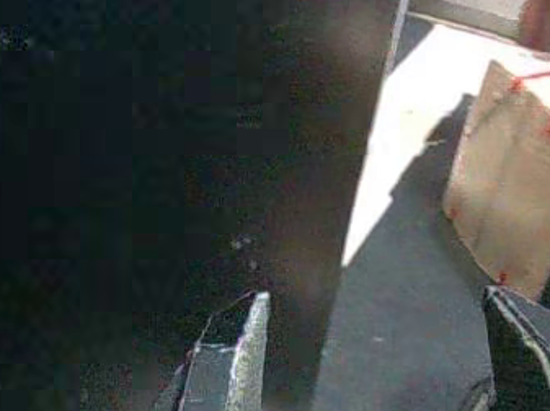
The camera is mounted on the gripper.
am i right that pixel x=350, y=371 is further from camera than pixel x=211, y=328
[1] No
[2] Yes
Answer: 2
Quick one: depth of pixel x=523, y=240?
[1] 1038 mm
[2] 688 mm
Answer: 1
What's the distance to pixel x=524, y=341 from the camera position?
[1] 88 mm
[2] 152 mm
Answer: 1
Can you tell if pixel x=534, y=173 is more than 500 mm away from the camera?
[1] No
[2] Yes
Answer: 2
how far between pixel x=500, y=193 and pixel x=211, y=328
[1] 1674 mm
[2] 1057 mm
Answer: 2
